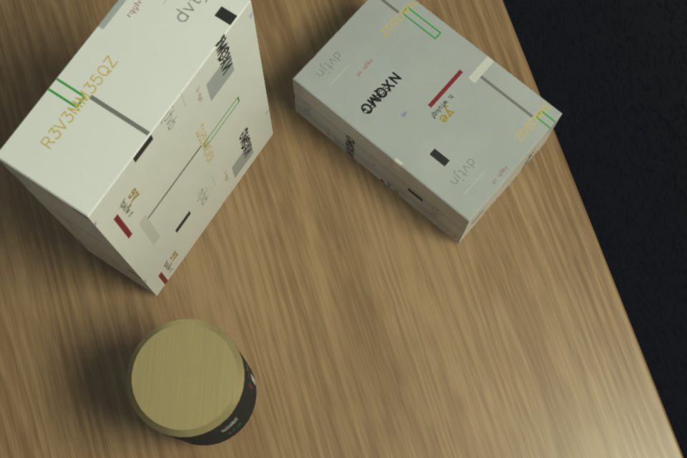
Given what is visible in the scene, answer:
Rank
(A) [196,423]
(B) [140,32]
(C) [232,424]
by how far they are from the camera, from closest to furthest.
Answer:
(B) [140,32]
(A) [196,423]
(C) [232,424]

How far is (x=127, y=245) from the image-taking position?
2.039 feet

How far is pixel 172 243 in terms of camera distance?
0.708 metres

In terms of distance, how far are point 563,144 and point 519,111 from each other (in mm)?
543

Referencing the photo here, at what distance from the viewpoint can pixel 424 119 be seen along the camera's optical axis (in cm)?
71.9

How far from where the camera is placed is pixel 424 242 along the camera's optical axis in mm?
762

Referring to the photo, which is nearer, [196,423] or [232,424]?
[196,423]

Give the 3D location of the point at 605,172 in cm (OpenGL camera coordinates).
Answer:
(29.7, 6.4, -113.2)

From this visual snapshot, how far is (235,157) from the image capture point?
28.53 inches

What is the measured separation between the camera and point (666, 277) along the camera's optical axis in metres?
1.050

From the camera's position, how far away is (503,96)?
0.724 metres

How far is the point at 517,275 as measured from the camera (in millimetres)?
756

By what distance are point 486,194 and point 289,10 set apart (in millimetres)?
236

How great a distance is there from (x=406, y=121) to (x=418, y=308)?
141mm

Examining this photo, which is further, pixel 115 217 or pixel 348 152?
pixel 348 152

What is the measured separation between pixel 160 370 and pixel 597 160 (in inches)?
26.76

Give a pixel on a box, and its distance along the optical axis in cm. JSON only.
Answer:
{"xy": [147, 131], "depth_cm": 55.1}

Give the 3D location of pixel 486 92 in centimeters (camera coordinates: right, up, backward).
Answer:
(10.4, 9.9, -72.5)
